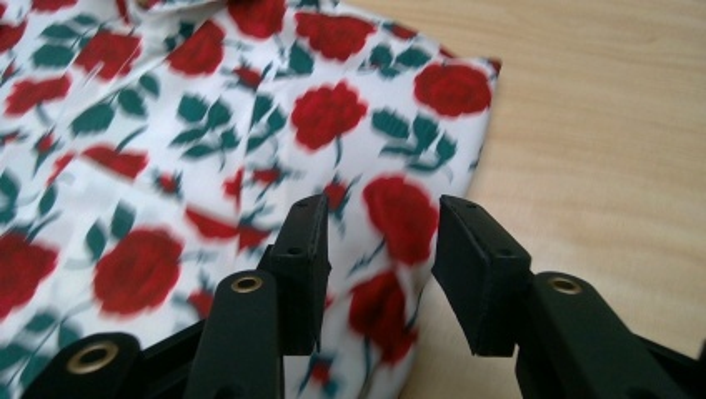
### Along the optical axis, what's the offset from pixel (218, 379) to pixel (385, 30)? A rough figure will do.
~142 millimetres.

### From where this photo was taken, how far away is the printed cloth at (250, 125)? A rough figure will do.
~162 millimetres.

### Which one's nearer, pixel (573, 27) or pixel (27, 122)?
Pixel (27, 122).

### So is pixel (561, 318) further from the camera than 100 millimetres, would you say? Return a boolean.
False

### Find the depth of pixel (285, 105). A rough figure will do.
~167 millimetres.

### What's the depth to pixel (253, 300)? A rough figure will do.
~63 millimetres.

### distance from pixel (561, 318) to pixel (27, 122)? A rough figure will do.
~220 millimetres.

